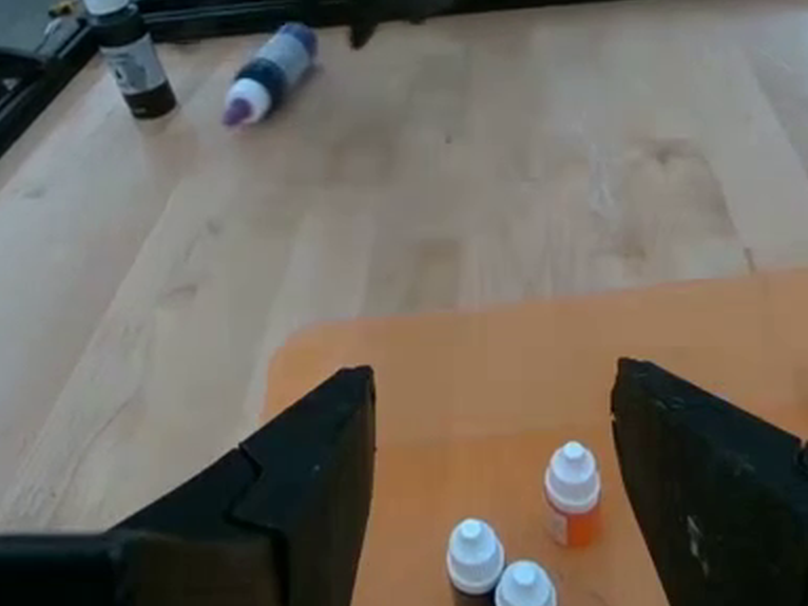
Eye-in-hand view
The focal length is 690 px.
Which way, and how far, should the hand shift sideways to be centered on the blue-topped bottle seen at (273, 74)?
Left 0.121 m.
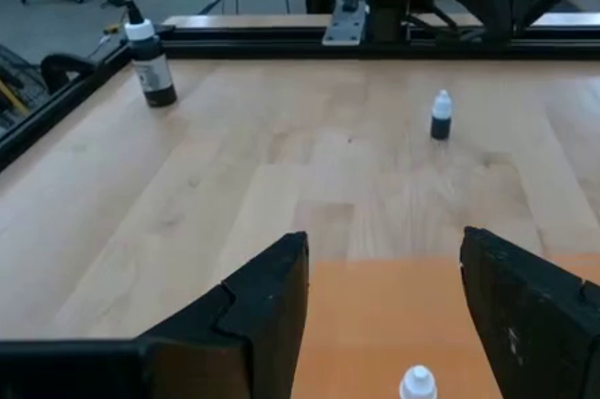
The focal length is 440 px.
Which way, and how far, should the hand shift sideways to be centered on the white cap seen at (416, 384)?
Right 0.024 m.
